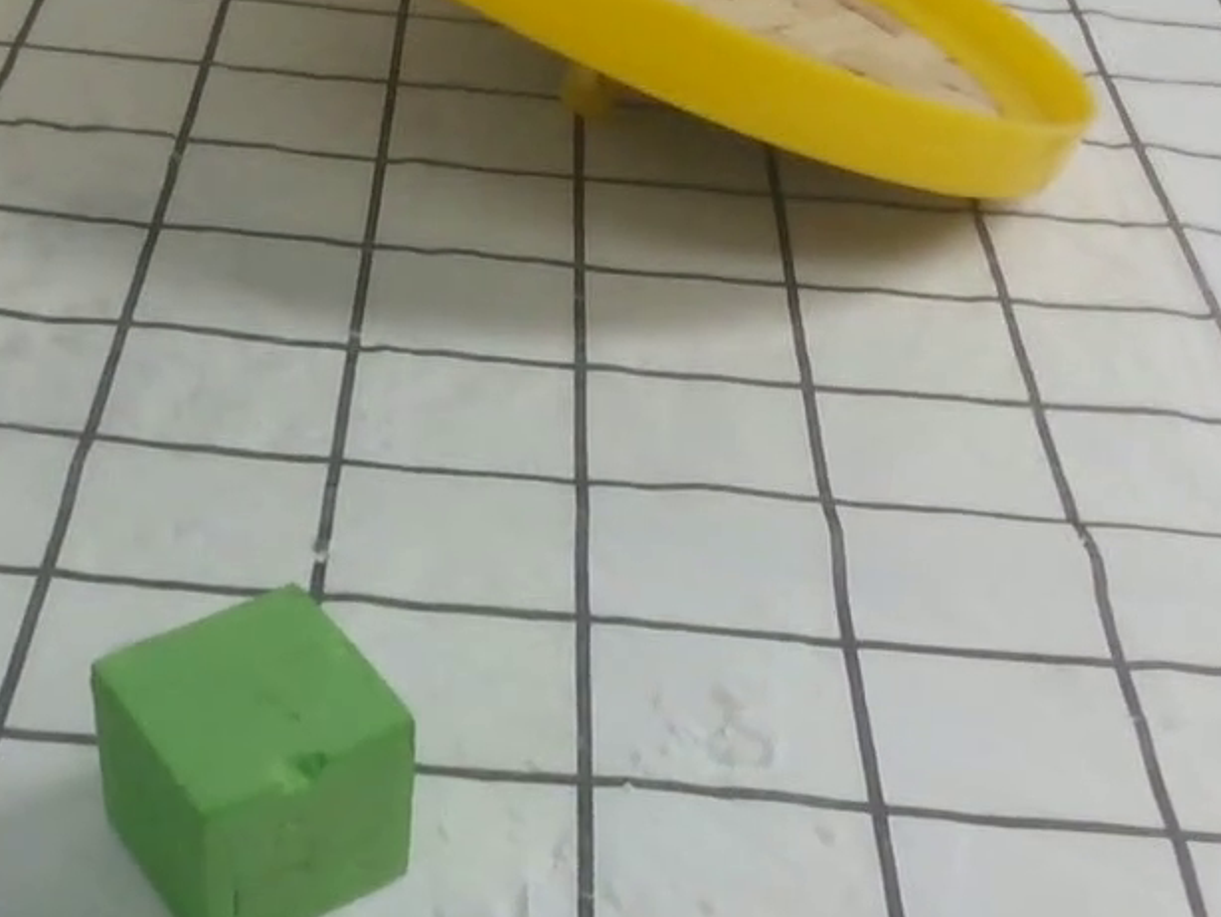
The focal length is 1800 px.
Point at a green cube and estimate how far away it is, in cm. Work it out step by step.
Location: (253, 721)
Edges: (192, 622), (327, 913)
Size in pixels = sqrt((327 - 192)**2 + (913 - 622)**2) = 321 px
True size ~ 4.7 cm
Distance = focal length * true size / size in pixels = 1800 * 4.7 / 321 = 26.4 cm
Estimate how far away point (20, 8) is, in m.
0.476
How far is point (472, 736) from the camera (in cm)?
29.6
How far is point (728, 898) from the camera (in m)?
0.275
